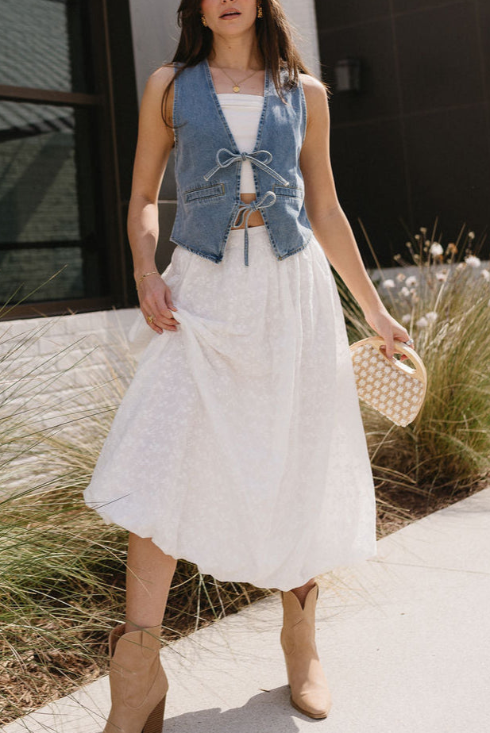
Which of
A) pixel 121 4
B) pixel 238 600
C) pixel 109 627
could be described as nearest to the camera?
pixel 109 627

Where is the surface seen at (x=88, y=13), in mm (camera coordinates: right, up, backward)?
(-800, 1809, -4972)

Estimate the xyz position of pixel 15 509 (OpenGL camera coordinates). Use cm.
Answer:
(-65, -40, -280)

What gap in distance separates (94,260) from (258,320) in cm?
305

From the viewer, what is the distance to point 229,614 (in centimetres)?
307

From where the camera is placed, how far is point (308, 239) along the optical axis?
2.31 m

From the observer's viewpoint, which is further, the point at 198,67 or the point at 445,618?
the point at 445,618

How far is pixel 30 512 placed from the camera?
2972 millimetres

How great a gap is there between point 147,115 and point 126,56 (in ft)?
9.08

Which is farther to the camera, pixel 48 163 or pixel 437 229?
pixel 437 229

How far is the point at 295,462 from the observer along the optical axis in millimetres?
2214

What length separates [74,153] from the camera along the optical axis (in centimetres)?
504

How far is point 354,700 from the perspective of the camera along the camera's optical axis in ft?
7.60

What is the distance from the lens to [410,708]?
7.33 ft

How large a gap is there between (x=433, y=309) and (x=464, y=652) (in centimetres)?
254

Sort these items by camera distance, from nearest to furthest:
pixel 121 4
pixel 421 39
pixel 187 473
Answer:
1. pixel 187 473
2. pixel 121 4
3. pixel 421 39

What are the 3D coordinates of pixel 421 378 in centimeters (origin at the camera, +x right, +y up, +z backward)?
(44, -3, -244)

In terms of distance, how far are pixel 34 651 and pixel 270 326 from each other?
3.79 ft

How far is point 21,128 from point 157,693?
361cm

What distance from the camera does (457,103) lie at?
9.27m

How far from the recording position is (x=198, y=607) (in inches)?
115

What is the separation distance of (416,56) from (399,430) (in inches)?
242

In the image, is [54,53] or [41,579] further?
[54,53]
